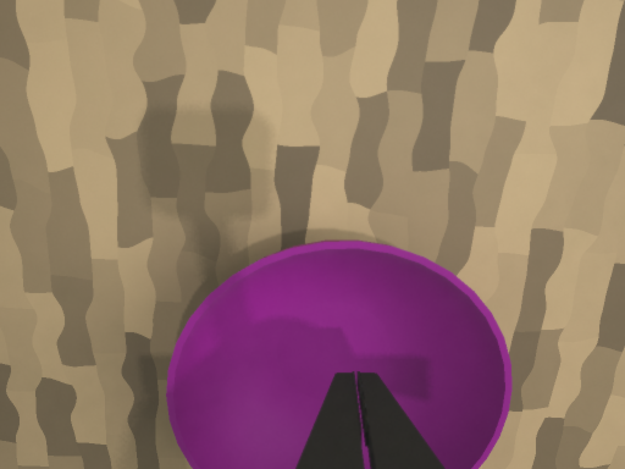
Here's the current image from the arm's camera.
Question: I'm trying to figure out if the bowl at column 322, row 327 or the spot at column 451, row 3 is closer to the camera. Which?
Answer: spot at column 451, row 3

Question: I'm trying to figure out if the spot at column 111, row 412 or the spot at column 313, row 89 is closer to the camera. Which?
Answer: spot at column 313, row 89

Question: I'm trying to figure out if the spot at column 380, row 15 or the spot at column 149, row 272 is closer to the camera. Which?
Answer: spot at column 380, row 15

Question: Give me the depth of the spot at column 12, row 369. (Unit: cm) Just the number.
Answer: 22.3

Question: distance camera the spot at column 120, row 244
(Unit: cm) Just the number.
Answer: 20.4

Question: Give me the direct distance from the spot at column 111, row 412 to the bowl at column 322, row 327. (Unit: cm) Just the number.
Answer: 12.8

